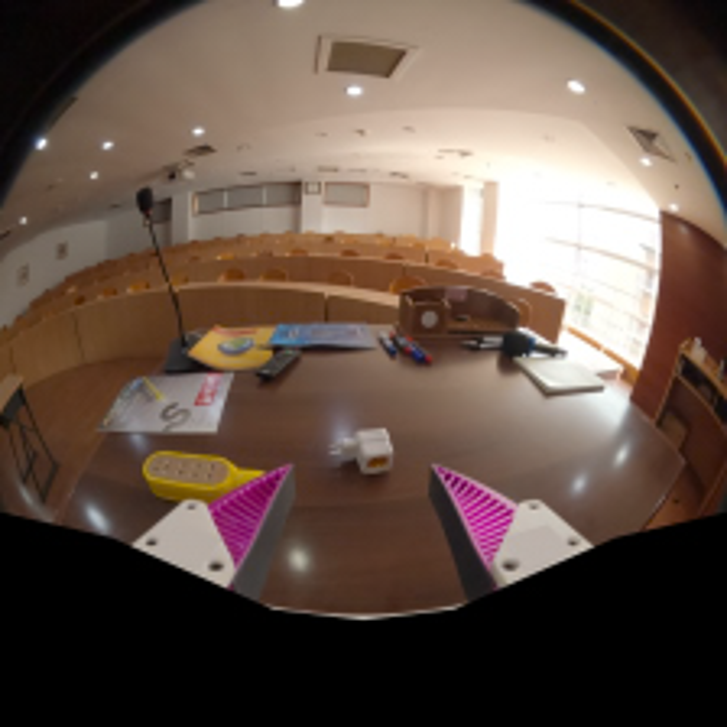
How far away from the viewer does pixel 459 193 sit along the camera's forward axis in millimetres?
5755

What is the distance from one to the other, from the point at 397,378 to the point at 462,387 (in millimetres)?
141

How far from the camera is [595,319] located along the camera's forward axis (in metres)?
3.643

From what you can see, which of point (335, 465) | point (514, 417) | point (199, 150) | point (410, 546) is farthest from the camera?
point (199, 150)

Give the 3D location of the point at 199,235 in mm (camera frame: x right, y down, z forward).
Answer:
(-4342, -3355, 6017)

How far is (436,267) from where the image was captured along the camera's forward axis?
9.475 feet

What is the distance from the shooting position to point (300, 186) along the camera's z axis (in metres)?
6.049

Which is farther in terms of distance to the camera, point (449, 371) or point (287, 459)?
point (449, 371)

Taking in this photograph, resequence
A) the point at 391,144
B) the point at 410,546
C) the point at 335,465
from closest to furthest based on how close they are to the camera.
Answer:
1. the point at 410,546
2. the point at 335,465
3. the point at 391,144

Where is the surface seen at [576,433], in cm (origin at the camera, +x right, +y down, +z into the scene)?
(41.4, 13.9, 42.5)

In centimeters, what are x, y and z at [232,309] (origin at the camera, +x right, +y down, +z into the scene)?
(-120.3, -47.8, 236.8)

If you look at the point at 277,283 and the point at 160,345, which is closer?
the point at 277,283

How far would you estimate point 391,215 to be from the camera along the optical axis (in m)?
6.675

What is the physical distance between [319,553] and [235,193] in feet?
25.750

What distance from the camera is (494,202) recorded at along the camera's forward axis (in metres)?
4.784

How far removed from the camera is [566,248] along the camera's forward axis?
156.08 inches

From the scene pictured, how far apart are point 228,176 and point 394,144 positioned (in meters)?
3.551

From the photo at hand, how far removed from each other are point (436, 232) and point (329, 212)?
9.448 feet

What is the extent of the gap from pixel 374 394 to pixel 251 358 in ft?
1.041

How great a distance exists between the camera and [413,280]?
2.788 meters

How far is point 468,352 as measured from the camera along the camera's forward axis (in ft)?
2.478

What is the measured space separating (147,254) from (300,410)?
21.140ft

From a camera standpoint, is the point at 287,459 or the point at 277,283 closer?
the point at 287,459
